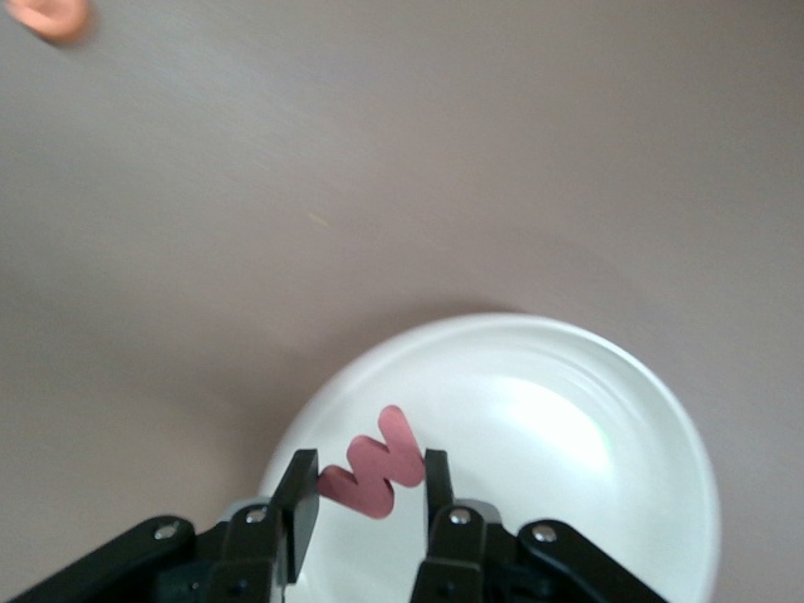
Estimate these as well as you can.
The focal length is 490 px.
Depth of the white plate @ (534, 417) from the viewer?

22.2 cm

